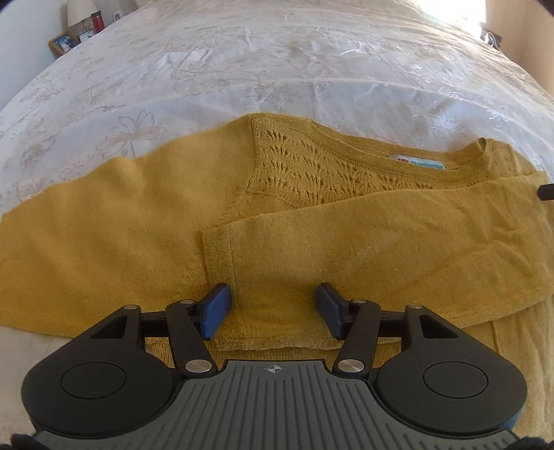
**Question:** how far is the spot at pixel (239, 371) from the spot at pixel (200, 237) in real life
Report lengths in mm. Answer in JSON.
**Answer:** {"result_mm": 105}

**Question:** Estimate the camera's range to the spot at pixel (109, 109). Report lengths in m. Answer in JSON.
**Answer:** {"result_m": 0.244}

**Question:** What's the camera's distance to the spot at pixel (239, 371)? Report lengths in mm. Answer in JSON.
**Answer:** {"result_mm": 60}

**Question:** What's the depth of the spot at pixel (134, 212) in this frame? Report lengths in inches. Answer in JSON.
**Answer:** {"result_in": 6.3}

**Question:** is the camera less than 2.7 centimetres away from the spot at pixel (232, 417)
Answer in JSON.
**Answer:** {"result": false}

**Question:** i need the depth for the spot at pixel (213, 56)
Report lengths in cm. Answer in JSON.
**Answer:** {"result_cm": 31.1}

